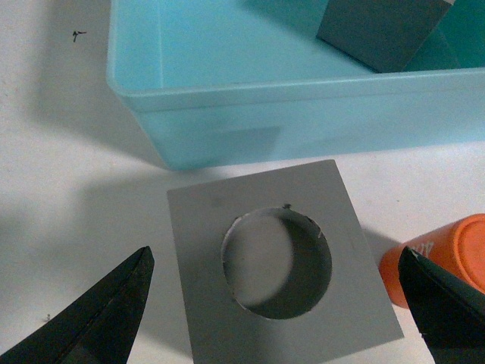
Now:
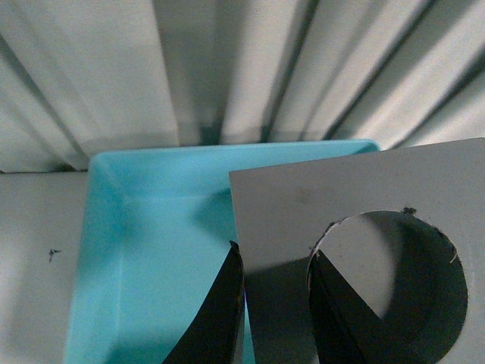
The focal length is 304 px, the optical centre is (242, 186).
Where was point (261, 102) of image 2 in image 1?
out of view
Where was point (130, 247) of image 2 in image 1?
[170, 27]
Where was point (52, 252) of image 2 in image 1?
[76, 33]
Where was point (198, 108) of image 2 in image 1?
out of view
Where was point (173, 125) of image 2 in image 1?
out of view
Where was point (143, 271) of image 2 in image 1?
[188, 48]
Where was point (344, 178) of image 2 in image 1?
moved
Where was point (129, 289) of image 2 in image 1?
[172, 63]
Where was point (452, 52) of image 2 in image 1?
out of view
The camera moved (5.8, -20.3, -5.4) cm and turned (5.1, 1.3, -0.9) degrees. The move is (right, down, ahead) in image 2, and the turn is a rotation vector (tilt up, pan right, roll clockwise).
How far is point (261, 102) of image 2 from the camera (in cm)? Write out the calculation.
In image 1: out of view, so can't triangulate
Depth: about 31.4 cm
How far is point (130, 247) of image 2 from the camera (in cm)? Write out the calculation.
In image 1: (170, 27)
Lens distortion: small
With the camera's turn undone = (170, 27) rotated by (-5.1, -1.3, 0.9) degrees = (168, 58)
Parallax in y = 58 - 247 = -189 px
Pixels from centre = 58 - 186 = -128 px
Depth = (focal length * move down - pixels from centre * move ahead) / parallax = (304 * (-20.3) - (-128) * (-5.4)) / (-189) = (-6171.2 - 691.2) / (-189) = -6862.4 / (-189) = 36.3 cm
